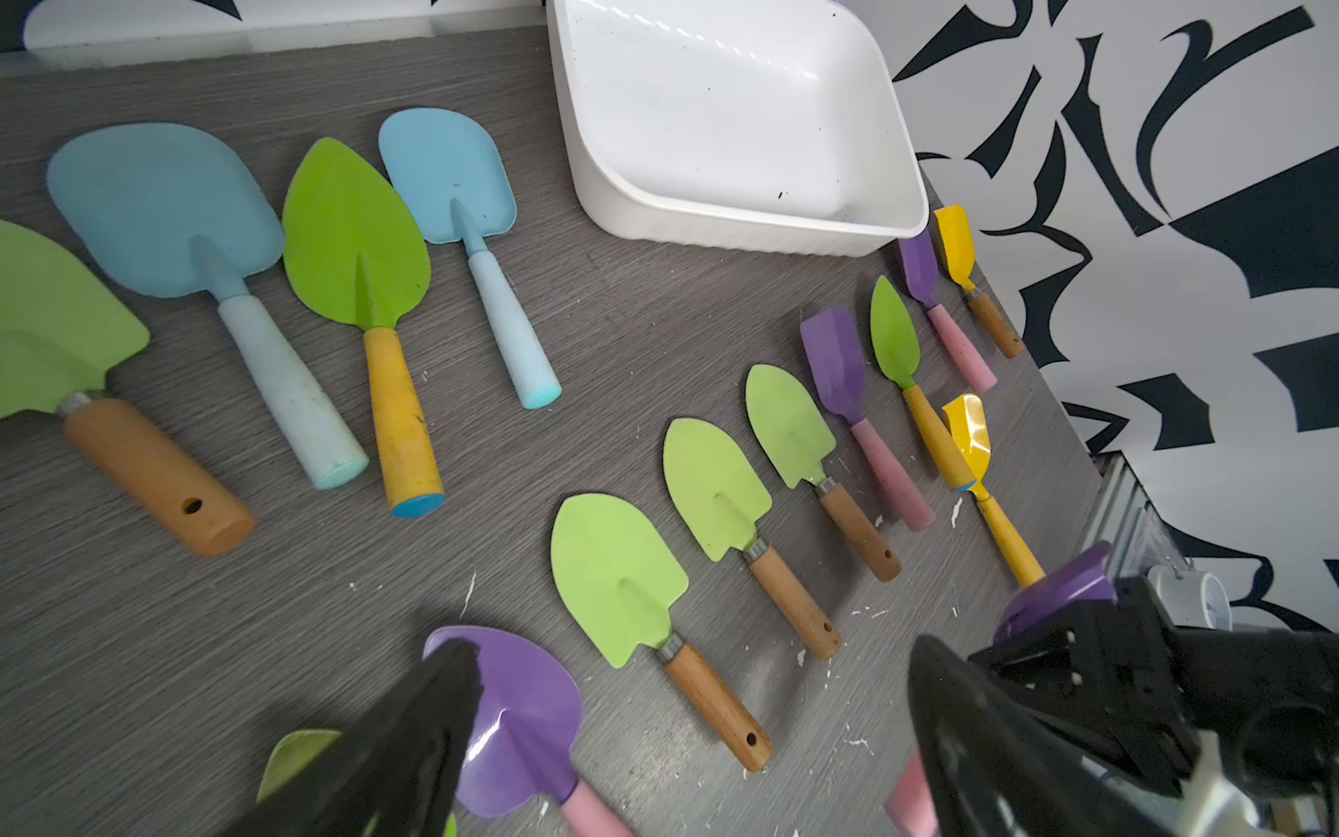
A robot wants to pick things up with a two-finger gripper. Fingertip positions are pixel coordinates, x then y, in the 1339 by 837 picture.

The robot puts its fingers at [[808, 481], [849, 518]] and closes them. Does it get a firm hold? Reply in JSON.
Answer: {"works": false, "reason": "finger_hits_object"}

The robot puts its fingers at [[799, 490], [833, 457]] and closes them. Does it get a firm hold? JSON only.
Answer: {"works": false, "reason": "slips"}

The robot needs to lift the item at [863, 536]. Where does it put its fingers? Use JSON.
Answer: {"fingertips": [[848, 591], [870, 507]]}

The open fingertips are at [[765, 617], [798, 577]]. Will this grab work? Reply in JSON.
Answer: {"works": true}

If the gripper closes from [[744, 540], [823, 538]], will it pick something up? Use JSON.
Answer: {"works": false, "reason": "slips"}

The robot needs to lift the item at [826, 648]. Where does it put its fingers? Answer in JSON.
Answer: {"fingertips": [[748, 611], [829, 607]]}

